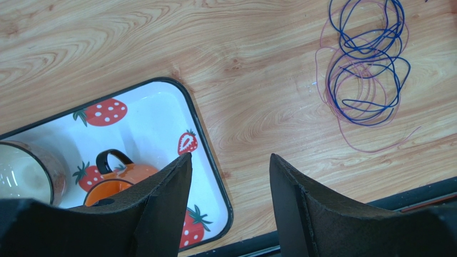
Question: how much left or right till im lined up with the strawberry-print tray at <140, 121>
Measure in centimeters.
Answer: 14.2 centimeters left

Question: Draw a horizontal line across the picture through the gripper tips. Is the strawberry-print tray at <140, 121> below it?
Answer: no

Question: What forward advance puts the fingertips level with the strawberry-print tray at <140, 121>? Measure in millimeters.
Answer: 157 millimeters

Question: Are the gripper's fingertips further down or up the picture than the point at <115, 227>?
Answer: up

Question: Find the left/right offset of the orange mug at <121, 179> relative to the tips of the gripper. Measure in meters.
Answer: 0.133 meters left

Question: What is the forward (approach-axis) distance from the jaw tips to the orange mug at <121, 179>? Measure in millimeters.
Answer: 51 millimeters

